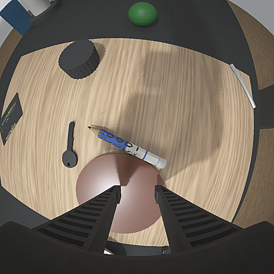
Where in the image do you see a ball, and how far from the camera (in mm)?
(142, 13), 96 mm

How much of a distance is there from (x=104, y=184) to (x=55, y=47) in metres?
0.220

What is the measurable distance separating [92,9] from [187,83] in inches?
9.10

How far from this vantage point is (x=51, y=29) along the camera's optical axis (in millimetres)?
131

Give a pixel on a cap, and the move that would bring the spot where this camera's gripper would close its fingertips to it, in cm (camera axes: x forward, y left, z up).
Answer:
[79,59], offset (-0.4, 6.2, 13.3)

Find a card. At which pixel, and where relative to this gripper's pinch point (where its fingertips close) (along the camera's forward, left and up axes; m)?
(10, 118), offset (0.021, 0.217, 0.082)

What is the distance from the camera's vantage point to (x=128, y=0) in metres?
0.130

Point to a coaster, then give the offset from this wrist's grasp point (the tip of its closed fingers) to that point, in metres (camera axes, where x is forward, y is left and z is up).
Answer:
(133,189), offset (0.013, 0.004, -0.004)

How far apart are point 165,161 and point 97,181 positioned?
74mm

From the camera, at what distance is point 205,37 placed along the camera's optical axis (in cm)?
12.6

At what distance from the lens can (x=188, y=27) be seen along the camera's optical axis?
0.414 feet

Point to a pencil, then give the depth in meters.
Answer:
(129, 147), 0.114 meters

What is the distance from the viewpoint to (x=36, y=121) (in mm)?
126

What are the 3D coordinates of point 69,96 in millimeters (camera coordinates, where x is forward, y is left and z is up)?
(125, 81, 48)

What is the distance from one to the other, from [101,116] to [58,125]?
5.6 cm

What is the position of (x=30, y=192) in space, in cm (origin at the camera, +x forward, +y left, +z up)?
(12.4, 16.6, -8.5)

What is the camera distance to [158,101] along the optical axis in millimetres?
124

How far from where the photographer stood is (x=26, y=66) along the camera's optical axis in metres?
0.129

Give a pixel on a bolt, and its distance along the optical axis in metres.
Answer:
[164, 250], 0.112 metres

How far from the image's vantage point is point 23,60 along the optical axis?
0.129m
